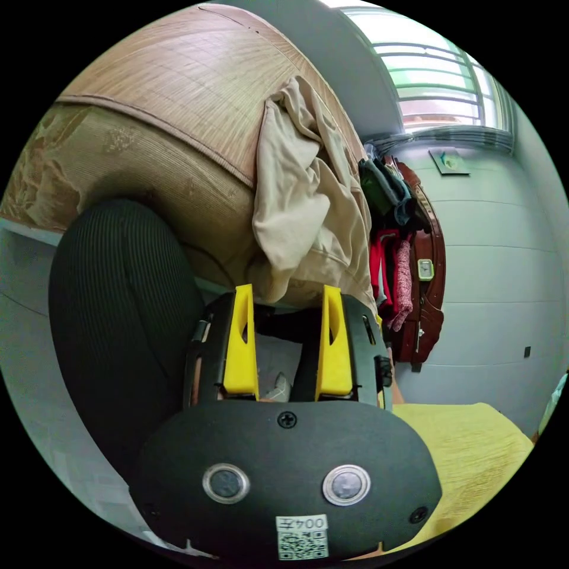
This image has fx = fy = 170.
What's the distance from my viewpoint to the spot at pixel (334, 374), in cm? 6.6cm
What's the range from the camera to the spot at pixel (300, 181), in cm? 22.1cm
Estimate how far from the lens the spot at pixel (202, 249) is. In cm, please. 19.5cm
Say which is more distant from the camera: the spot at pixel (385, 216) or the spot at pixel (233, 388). The spot at pixel (385, 216)
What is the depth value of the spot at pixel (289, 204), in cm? 22.6cm
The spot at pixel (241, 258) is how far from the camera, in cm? 22.1cm
